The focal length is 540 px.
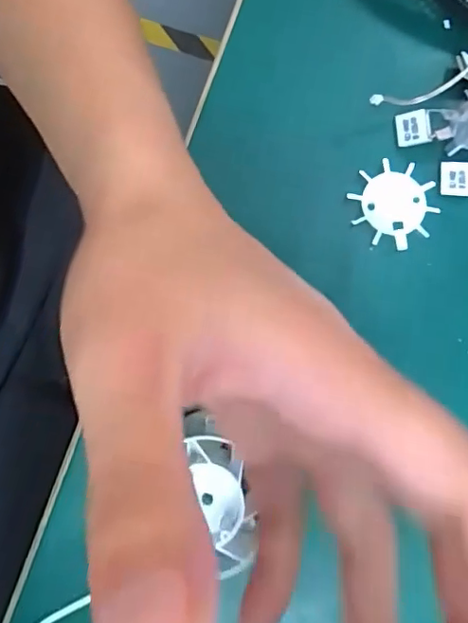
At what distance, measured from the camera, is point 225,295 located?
151mm

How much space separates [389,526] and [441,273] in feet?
0.38

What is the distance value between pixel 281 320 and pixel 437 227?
13.3 cm

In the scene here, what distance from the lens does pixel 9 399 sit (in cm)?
45.7

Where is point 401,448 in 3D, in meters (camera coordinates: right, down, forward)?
(0.040, 0.028, 0.138)

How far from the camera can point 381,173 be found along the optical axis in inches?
9.53

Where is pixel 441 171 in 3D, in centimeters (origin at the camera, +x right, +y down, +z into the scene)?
(9.8, -6.6, 24.0)

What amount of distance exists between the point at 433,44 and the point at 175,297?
0.20 meters

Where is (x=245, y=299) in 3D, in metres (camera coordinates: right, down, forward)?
(0.004, -0.006, 0.152)

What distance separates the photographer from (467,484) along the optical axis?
13.3 centimetres

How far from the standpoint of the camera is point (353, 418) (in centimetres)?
14.1

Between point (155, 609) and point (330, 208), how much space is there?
0.18 meters

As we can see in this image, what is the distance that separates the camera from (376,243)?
0.815ft

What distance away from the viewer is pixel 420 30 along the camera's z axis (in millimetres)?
240

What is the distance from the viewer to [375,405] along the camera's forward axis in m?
0.14

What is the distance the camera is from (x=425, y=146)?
0.24 m
